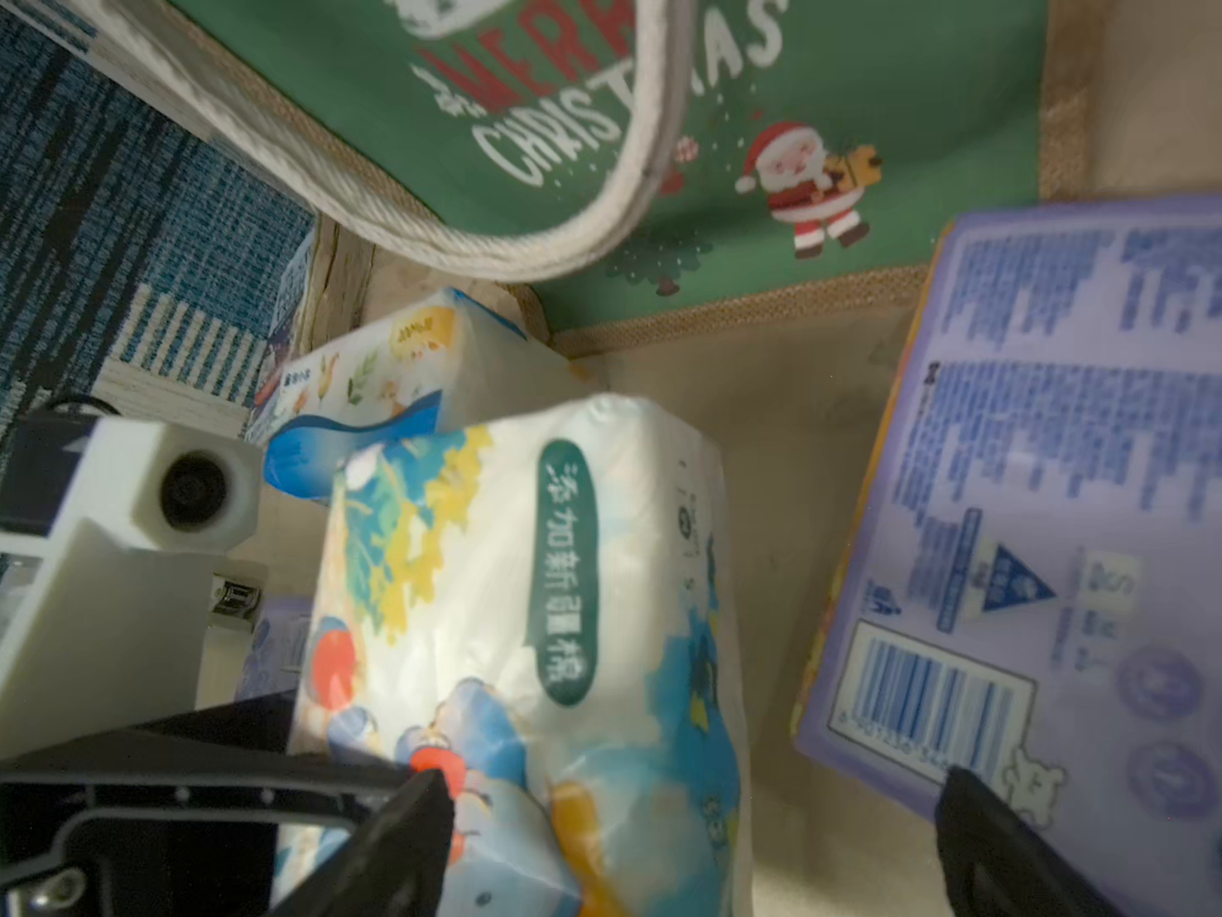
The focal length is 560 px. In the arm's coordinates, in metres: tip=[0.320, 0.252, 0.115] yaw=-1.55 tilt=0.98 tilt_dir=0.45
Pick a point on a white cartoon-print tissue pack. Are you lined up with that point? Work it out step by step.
White cartoon-print tissue pack: at (524, 639)
Going straight down, the gripper lands at: (866, 781)
Error right in the picture ≈ -0.032 m
Error up in the picture ≈ 0.028 m
Picture right, in the arm's axes = (cos(yaw), sin(yaw)) = (cos(-1.55), sin(-1.55)) = (0.021, -1.000)
Picture up, in the arm's axes = (-sin(yaw), cos(yaw)) = (1.000, 0.021)
Move = error right × picture right + error up × picture up = -0.032 × (0.021, -1.000) + 0.028 × (1.000, 0.021) = (0.027, 0.033) m
Goal = tip + move = (0.320, 0.252) + (0.027, 0.033) = (0.347, 0.285) m
Distance to move = √(0.027² + 0.033²) = 0.043 m
Lined up (within 0.02 m)? 0.043 ≥ 0.02, so no
